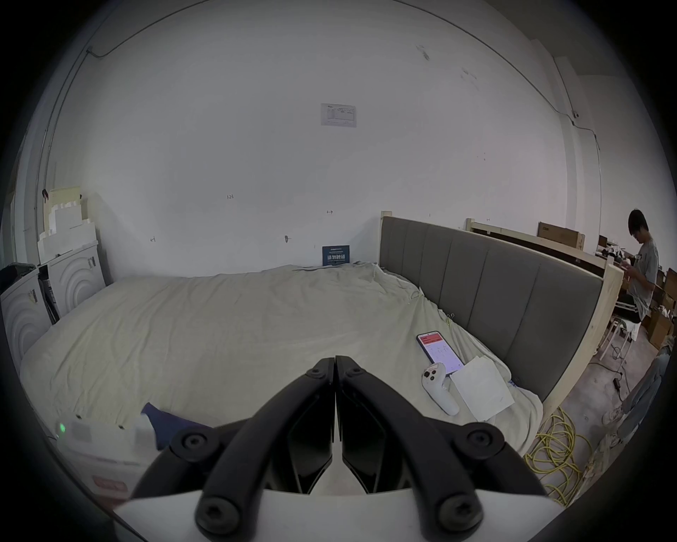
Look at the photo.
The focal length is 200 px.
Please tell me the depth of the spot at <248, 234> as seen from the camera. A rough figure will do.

1.13 metres

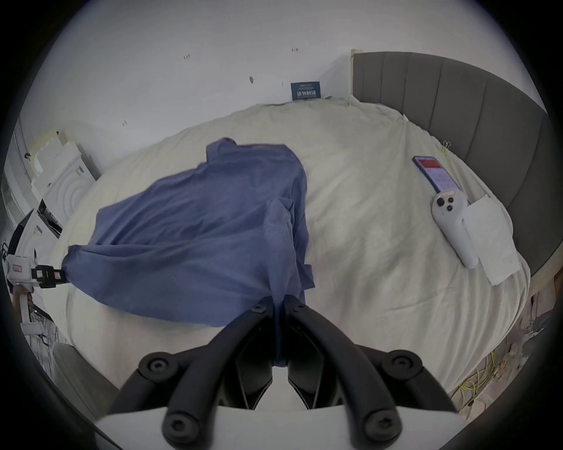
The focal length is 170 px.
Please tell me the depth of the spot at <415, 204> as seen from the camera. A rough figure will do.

0.21 metres

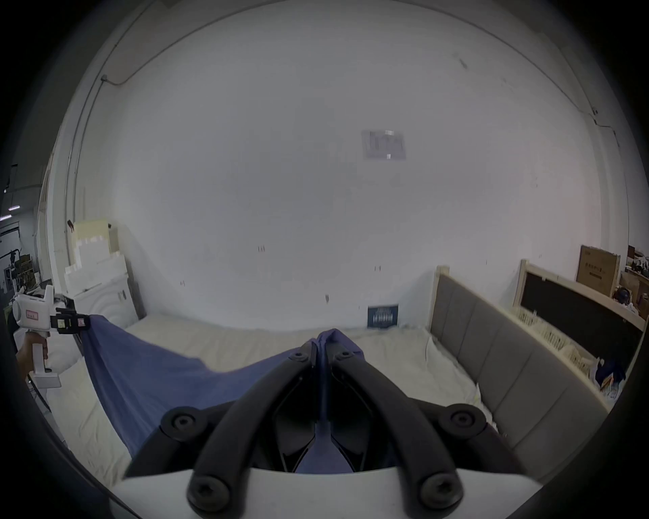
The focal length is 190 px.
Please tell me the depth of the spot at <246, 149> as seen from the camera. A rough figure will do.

0.88 metres

